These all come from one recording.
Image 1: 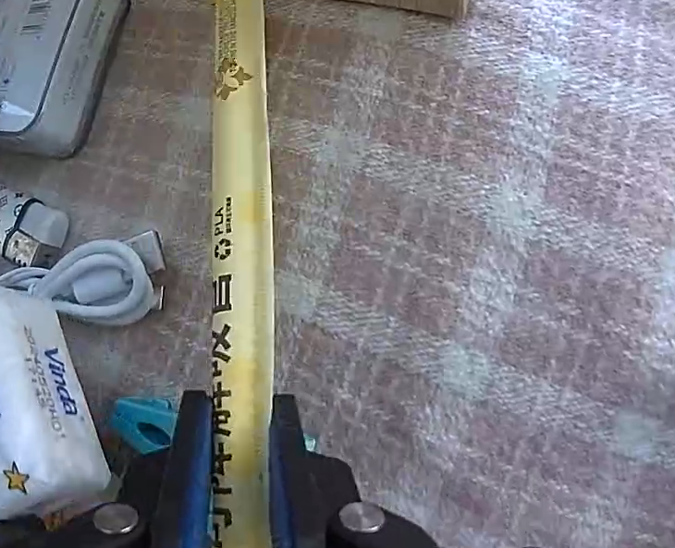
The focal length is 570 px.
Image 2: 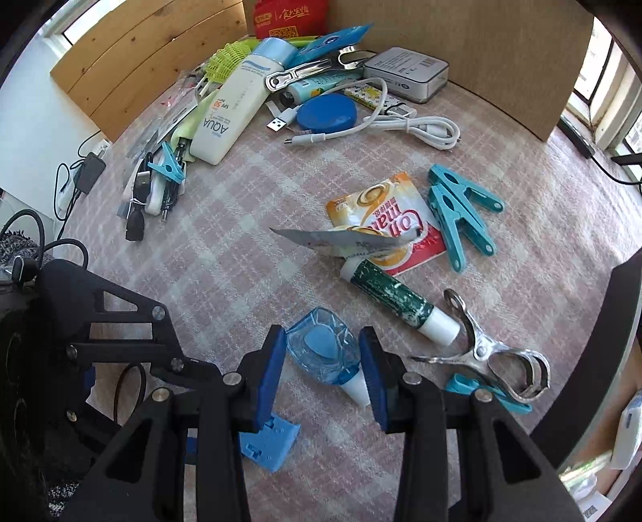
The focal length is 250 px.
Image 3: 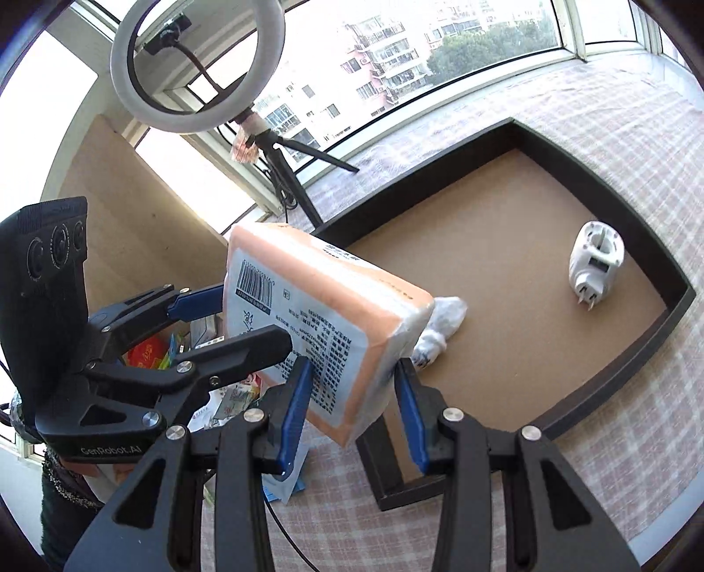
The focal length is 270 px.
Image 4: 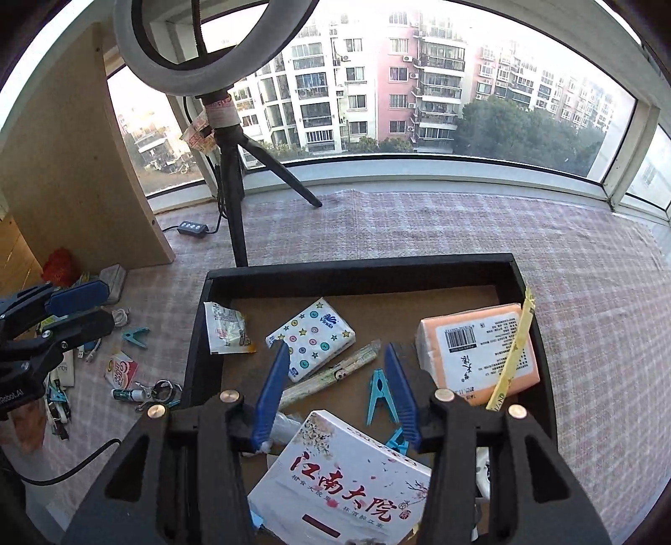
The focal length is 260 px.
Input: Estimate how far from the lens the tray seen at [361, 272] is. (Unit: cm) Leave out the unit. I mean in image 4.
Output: 25.9
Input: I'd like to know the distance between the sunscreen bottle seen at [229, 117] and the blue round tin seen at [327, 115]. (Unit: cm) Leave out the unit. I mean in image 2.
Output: 8.6
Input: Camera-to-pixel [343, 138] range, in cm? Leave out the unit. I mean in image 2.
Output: 17.3
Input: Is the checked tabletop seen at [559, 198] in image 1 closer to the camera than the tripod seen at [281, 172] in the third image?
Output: Yes.
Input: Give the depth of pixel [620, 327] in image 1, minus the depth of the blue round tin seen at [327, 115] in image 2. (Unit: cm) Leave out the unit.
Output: -4.2
